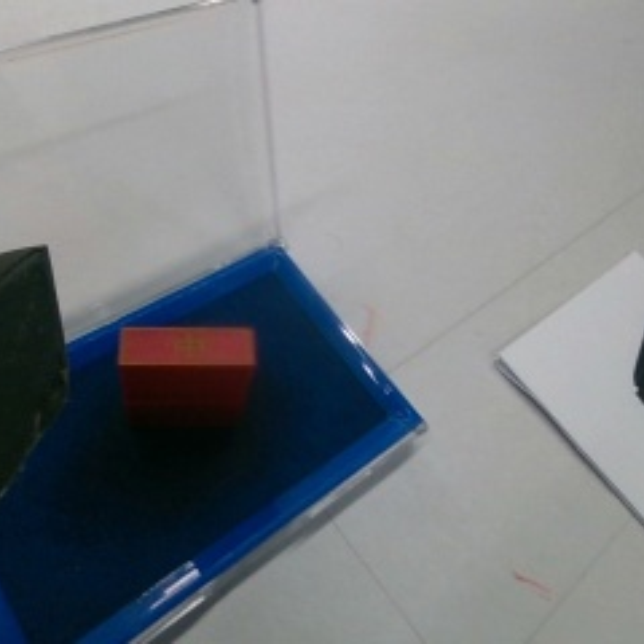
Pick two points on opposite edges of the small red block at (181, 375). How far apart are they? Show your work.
Physical size ~ 3.2 cm
Endpoints: (119, 375), (253, 375)
Apparent size = 253 - 119 = 134 px
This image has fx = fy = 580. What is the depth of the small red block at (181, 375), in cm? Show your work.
Depth = focal length * physical size / apparent size = 580 * 3.2 / 134 = 13.9 cm
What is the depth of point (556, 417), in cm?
21.6
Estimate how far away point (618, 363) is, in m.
0.23
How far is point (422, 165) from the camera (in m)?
0.28
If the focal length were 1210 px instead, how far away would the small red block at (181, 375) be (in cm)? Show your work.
Depth = focal length * physical size / apparent size = 1210 * 3.2 / 134 = 28.9 cm
